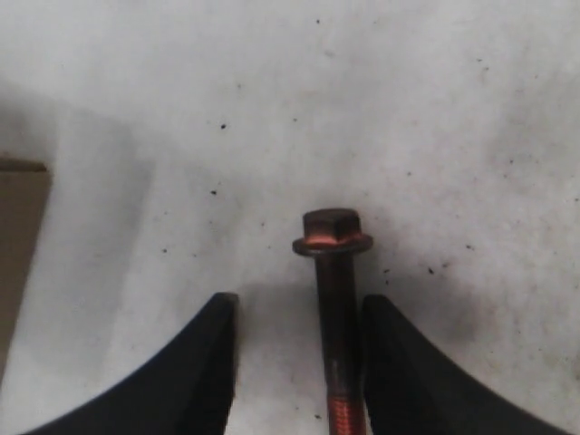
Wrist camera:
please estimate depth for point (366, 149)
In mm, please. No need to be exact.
121
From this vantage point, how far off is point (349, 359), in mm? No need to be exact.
111
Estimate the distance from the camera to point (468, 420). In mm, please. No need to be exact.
64
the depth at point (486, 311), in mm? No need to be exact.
121
